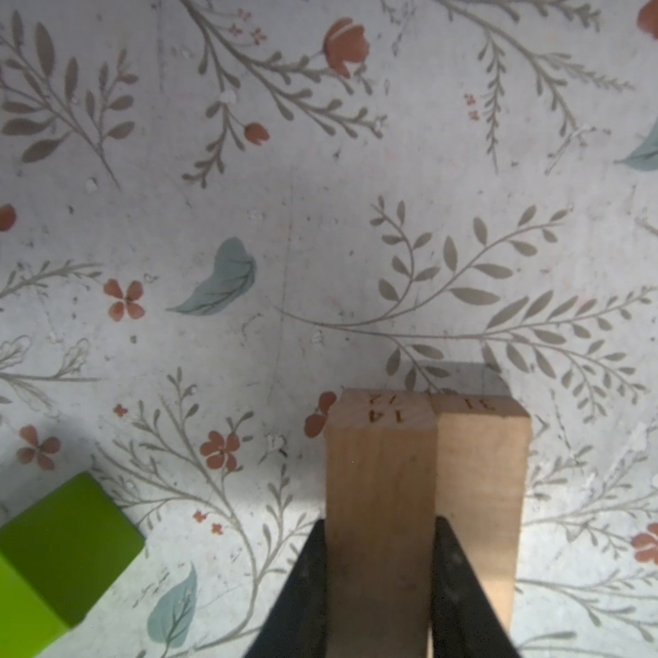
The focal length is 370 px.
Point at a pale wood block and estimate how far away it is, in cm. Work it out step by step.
Position in the image: (380, 428)
Edges: (325, 523), (434, 523)
Apparent span = 434 - 325 = 109 px
Actual span: about 2.4 cm
Distance = focal length * actual span / apparent span = 370 * 2.4 / 109 = 8.1 cm
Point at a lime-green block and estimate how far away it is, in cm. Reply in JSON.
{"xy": [33, 579], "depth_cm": 9.4}
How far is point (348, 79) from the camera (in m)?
0.10
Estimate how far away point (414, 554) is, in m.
0.08
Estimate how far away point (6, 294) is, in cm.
10.8
